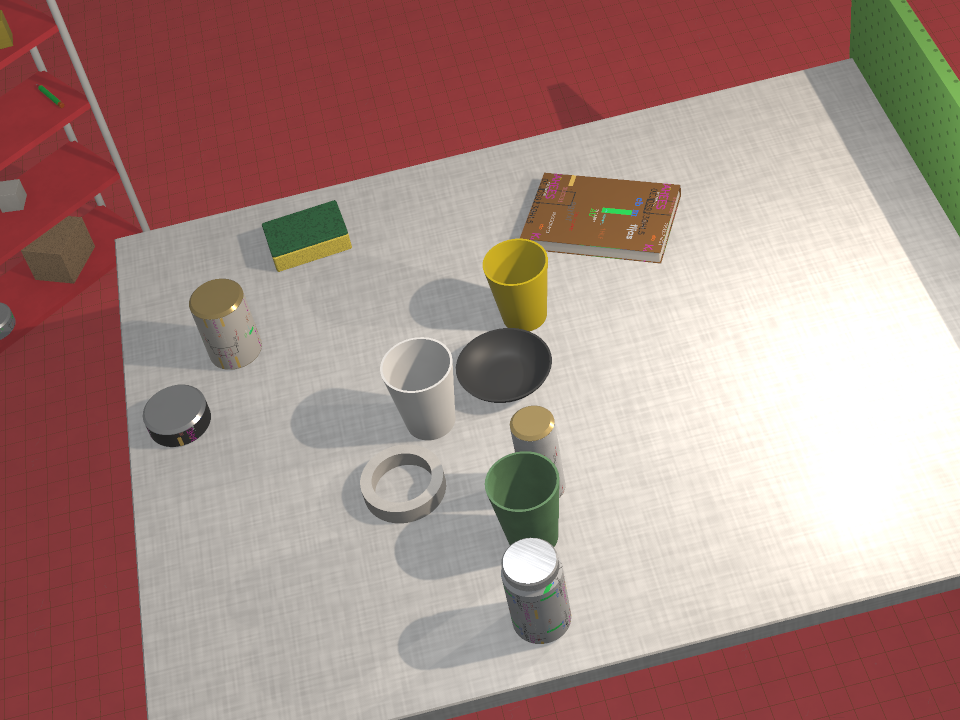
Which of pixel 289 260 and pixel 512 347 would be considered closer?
pixel 512 347

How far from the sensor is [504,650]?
6.002 ft

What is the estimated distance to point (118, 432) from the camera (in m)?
3.024

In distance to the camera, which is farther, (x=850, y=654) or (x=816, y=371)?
(x=850, y=654)

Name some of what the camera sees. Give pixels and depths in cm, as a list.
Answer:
- can (225,323): 210.8 cm
- cup (518,282): 216.3 cm

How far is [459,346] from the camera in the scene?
7.048ft

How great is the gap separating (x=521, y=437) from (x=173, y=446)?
50.8 centimetres

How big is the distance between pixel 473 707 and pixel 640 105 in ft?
6.256

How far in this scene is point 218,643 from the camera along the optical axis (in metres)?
1.891

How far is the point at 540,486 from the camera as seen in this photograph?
1.901 m

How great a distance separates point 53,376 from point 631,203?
1404 millimetres

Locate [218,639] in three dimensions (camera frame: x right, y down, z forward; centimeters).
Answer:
(-31.0, 33.1, 189.5)

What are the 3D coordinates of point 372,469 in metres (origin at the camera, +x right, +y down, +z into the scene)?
(-0.134, 0.137, 2.000)

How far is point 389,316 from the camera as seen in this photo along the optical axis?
7.230 feet

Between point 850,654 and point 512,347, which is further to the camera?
point 850,654

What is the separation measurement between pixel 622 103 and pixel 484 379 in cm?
149.3

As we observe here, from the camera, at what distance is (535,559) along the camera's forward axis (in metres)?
1.755

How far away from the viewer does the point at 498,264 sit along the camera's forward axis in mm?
2131
